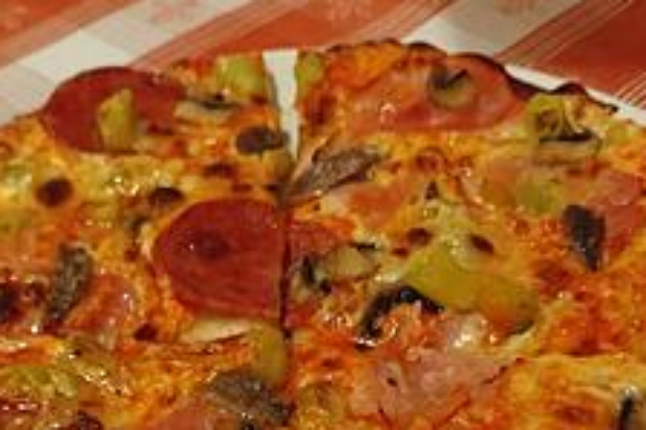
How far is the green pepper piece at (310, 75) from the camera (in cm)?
31.6
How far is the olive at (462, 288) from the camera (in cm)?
21.5
